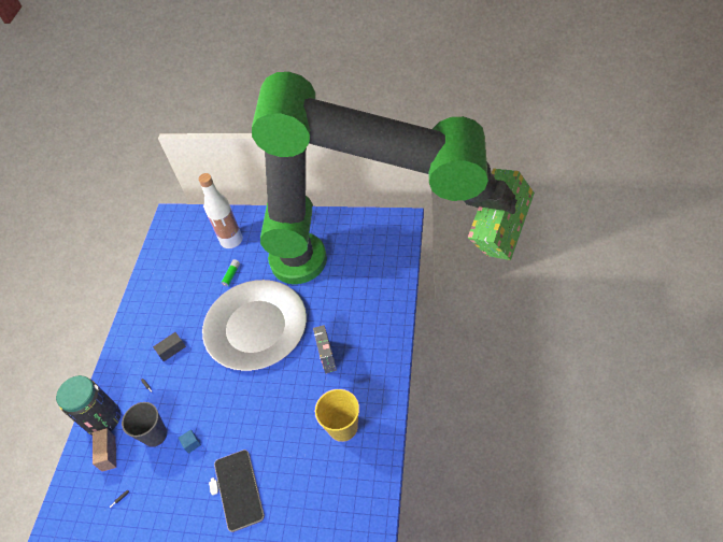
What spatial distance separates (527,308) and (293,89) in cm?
133.5

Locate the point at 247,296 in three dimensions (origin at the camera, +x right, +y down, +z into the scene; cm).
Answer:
(-27.5, 6.1, 158.2)

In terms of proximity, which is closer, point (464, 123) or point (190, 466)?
point (464, 123)

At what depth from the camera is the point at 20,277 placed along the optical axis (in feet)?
8.469

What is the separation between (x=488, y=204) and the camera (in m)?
1.358

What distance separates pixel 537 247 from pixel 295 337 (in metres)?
1.227

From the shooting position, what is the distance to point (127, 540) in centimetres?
128.0

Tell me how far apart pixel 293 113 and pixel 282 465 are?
70.0 cm

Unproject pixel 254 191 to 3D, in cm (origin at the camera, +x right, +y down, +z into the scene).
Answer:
(-32.1, -23.7, 195.5)

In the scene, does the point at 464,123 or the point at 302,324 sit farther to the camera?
the point at 302,324

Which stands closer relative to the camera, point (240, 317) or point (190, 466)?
point (190, 466)

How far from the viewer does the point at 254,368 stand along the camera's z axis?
1454mm

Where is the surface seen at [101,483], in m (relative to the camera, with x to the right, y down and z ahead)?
(-0.539, 0.441, 1.354)

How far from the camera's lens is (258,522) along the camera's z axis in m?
1.268

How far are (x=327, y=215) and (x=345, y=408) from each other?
0.562 metres

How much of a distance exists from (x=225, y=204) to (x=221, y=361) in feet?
1.251

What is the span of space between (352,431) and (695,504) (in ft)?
3.699

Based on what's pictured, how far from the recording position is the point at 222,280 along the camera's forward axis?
160.8cm

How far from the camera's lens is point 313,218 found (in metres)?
1.716

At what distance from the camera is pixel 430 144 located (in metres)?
1.211

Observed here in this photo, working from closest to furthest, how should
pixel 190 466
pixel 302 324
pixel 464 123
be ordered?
pixel 464 123 → pixel 190 466 → pixel 302 324

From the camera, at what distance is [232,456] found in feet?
4.426

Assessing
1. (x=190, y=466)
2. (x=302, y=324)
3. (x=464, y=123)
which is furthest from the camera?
(x=302, y=324)
